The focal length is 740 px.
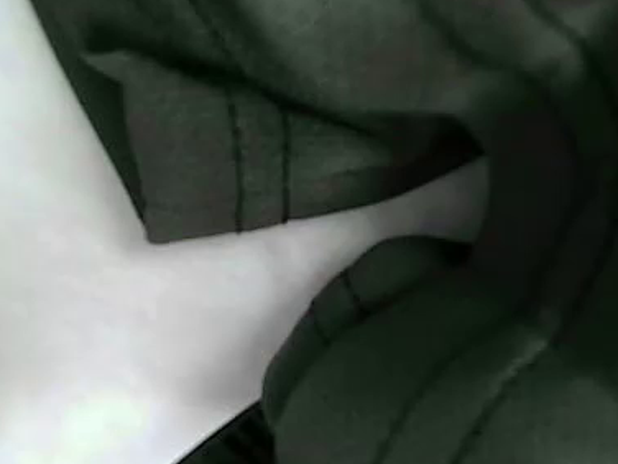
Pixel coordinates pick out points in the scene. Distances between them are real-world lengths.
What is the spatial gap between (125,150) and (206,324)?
1.21 inches

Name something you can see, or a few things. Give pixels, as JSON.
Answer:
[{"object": "dark shirt", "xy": [576, 125]}]

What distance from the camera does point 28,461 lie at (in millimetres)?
130

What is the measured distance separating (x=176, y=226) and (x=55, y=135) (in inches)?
0.86

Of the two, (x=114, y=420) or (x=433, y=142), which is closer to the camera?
(x=433, y=142)

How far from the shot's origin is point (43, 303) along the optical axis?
12.0cm

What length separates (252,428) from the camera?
0.11 metres

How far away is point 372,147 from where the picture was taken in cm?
10.0

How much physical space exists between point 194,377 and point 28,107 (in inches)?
1.85

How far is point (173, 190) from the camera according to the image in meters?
0.10

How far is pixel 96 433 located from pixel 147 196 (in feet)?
0.15

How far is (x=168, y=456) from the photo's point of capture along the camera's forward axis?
127 millimetres

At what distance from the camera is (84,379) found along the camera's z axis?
0.12m

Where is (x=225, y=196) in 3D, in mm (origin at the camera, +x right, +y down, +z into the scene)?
(-11, -5, 103)

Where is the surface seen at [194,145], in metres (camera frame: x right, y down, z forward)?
(-0.015, -0.011, 0.099)

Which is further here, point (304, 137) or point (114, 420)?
point (114, 420)

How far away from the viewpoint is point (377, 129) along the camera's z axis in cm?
9.9
